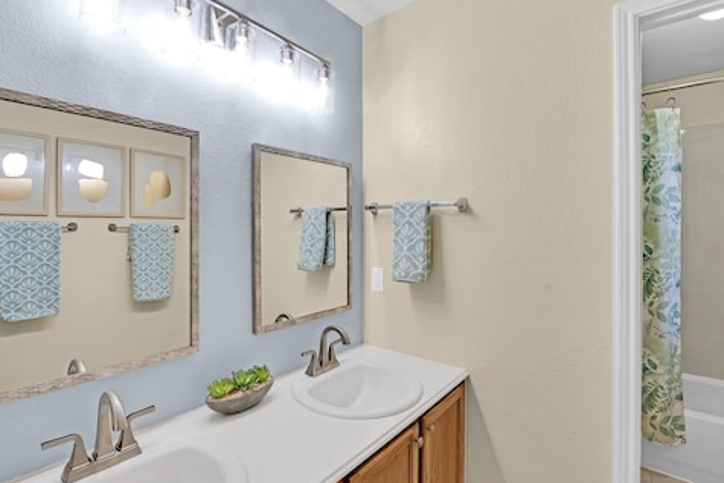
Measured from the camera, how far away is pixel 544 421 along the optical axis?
4.72ft

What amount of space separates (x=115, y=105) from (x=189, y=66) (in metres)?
0.29

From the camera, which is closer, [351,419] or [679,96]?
[351,419]

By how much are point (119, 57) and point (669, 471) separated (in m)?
3.25

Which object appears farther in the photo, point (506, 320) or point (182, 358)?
point (506, 320)

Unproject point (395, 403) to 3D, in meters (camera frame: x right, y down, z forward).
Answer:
(0.12, 0.59, 1.34)

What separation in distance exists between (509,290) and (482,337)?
0.23 metres

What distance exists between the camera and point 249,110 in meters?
1.39

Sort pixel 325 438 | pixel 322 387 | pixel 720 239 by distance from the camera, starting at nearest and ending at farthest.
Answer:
pixel 325 438 → pixel 322 387 → pixel 720 239

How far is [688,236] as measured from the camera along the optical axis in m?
2.61

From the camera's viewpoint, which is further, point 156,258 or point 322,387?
point 322,387

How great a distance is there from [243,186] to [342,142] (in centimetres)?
64

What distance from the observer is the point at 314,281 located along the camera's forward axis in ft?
5.44

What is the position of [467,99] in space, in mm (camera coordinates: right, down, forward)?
(439, -596, 1637)

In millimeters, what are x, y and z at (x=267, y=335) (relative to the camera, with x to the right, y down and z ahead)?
(-378, 377, 1441)

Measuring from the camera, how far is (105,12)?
96 cm

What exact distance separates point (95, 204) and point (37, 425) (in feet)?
1.88

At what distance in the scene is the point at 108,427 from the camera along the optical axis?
877mm

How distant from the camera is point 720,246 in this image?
251 centimetres

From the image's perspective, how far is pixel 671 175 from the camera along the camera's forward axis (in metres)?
2.20

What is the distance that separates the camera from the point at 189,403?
3.85ft

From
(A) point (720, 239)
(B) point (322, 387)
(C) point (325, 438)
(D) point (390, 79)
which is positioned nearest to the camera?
(C) point (325, 438)

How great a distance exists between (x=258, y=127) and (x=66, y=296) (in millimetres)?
850
